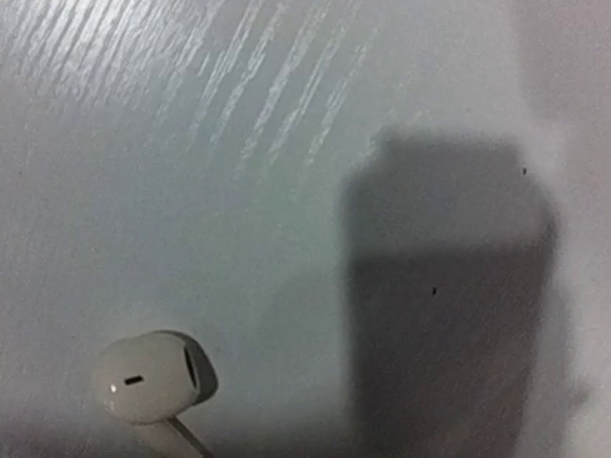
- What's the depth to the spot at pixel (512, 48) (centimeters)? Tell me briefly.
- I'd say 8.0 cm.
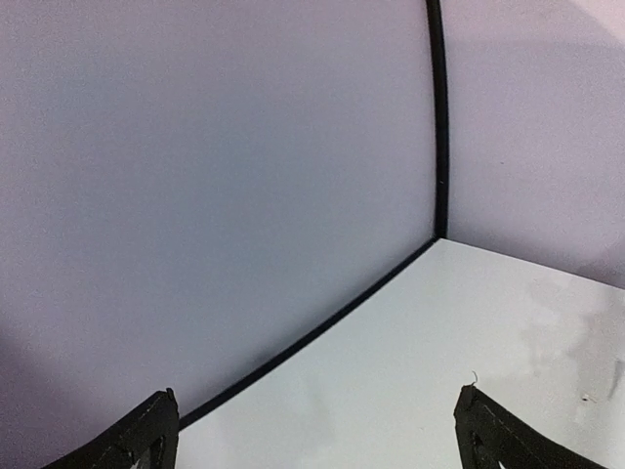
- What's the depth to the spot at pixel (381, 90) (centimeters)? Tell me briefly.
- I'd say 63.6 cm.
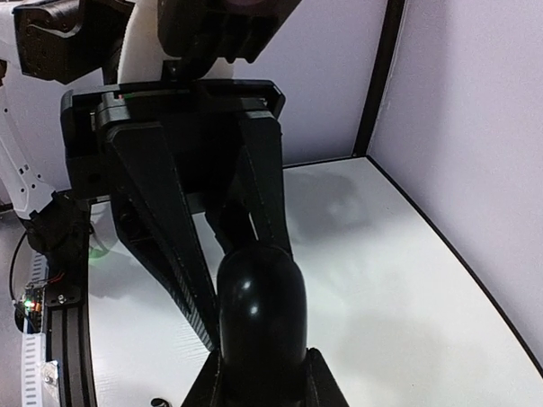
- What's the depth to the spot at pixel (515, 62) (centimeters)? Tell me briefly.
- I'd say 38.6 cm.
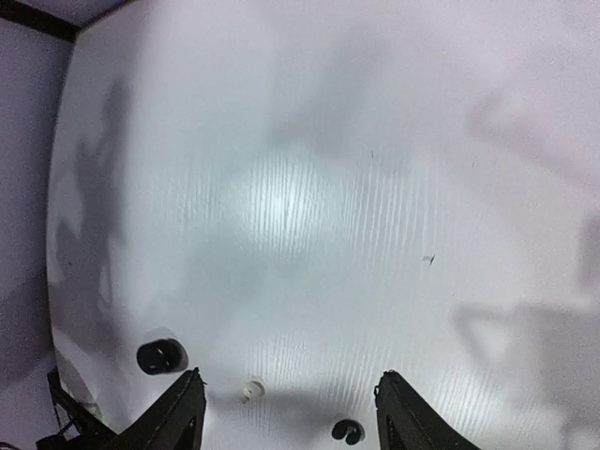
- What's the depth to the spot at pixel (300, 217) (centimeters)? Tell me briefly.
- I'd say 26.9 cm.
